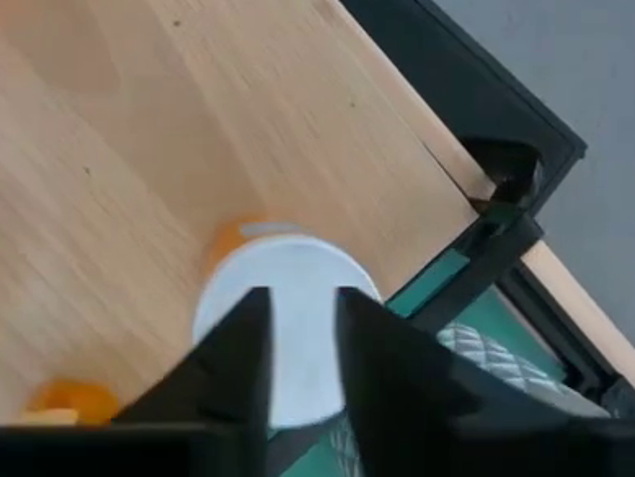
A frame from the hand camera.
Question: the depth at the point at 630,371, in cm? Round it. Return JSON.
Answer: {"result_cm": 39}

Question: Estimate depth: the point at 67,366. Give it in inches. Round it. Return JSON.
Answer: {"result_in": 7}

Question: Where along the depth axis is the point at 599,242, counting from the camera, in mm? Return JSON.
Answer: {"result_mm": 1418}

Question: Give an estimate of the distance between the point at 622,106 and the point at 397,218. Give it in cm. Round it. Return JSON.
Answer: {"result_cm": 140}

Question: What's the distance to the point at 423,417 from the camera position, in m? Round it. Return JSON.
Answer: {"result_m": 0.06}

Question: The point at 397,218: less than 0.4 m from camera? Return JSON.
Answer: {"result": true}

